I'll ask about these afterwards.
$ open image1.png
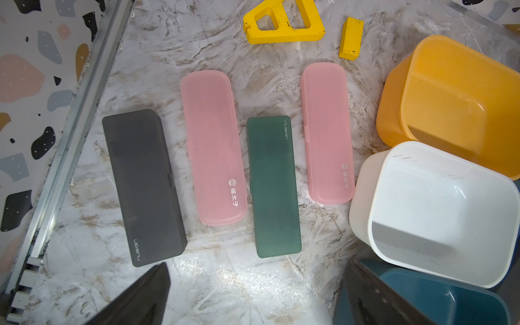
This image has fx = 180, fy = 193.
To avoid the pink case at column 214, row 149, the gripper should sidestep right.
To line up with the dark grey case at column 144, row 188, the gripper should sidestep left.
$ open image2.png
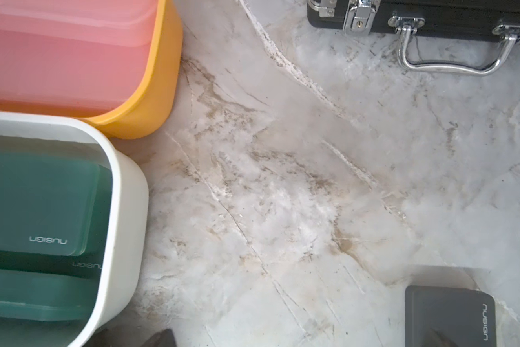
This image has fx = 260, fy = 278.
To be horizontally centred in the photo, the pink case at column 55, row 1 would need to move right.
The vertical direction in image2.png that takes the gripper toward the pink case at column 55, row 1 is up.
